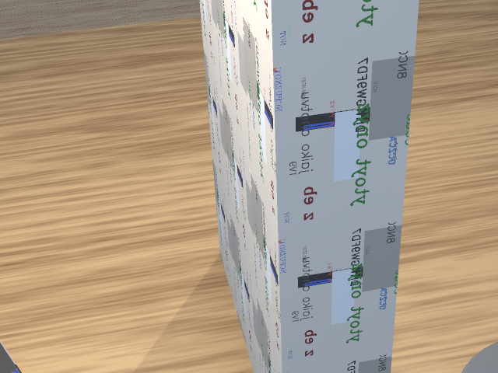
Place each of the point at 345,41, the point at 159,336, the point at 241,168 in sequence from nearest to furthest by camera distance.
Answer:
the point at 345,41, the point at 241,168, the point at 159,336

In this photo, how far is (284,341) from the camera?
1.211 feet

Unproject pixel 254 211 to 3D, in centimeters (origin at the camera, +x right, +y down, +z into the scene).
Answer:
(0.3, 1.2, 38.9)

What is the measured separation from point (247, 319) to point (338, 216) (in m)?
0.169

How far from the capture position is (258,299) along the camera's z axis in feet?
1.385

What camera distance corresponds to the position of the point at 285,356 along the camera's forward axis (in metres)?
0.374

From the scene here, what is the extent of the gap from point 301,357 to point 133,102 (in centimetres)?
46.2

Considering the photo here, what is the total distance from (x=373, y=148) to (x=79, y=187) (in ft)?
1.302

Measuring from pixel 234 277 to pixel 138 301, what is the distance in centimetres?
7.6

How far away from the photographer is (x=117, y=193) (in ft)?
2.169

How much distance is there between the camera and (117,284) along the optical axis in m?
0.567

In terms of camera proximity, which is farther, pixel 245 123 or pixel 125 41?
pixel 125 41

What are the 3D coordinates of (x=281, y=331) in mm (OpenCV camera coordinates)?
(14, 65, 365)

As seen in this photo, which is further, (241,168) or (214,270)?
(214,270)

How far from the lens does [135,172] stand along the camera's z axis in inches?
26.97

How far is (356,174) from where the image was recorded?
0.326 meters

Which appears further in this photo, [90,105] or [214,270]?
[90,105]

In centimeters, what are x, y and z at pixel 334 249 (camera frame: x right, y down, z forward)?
(3.6, 2.6, 34.5)

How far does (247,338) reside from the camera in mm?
501

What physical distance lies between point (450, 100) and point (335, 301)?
45.0 cm

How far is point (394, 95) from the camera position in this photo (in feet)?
1.015

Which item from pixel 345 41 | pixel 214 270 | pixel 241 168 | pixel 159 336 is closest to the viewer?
pixel 345 41

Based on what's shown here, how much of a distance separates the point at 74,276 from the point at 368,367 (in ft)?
0.854
